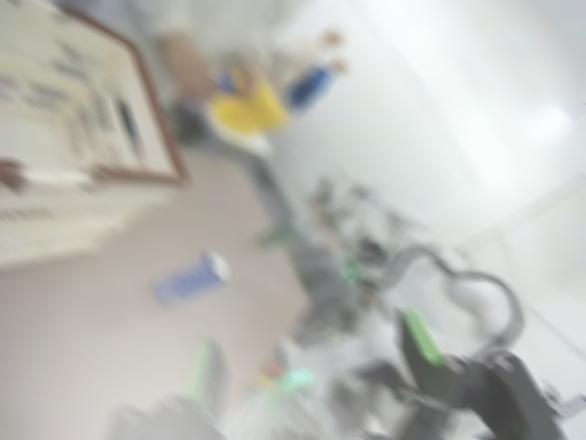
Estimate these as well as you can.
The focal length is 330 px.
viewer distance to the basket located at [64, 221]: 29cm
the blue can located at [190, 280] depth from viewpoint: 51cm
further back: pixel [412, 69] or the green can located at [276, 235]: pixel [412, 69]
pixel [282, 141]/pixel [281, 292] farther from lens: pixel [282, 141]
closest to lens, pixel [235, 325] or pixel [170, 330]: pixel [170, 330]
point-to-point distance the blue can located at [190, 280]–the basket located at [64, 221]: 25cm
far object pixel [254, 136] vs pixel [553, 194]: pixel [553, 194]
